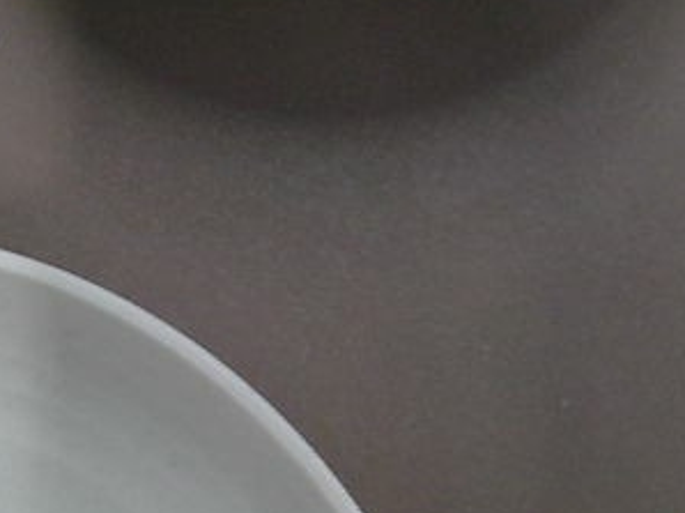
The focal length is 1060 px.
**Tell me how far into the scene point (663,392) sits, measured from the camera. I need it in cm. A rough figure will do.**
18 centimeters.

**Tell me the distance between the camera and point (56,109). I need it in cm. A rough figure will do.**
19 centimeters.

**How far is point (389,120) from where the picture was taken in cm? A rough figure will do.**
19 centimeters.

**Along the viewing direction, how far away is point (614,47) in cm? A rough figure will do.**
20 centimeters.

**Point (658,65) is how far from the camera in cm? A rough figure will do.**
20 centimeters.

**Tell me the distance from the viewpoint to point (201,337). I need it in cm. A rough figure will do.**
18 centimeters.

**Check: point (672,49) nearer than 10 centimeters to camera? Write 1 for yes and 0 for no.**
0

